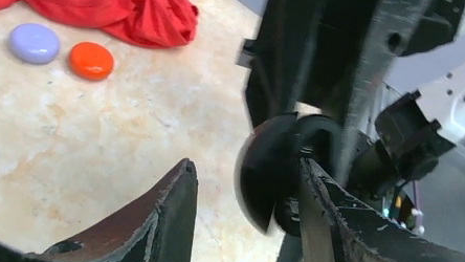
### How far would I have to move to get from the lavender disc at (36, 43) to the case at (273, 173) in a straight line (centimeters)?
~37.2 cm

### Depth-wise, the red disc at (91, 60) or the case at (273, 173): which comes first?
The case

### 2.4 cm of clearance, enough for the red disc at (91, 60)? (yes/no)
No

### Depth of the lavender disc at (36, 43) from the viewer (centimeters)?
~42.8 cm

